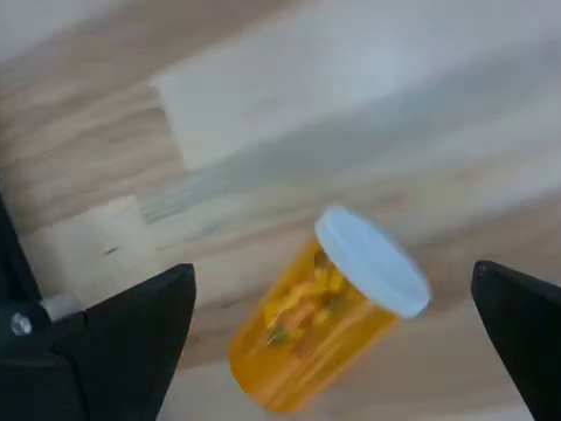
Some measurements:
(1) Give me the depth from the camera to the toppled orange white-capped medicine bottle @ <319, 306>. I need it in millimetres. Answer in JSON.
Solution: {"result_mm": 127}
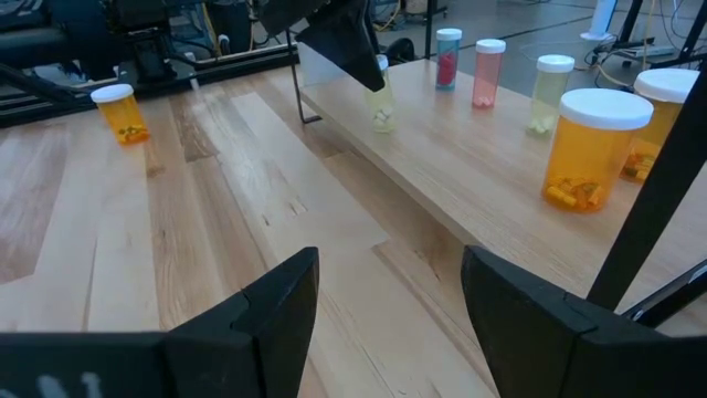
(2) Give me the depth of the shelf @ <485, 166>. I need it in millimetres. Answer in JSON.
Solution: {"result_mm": 277}
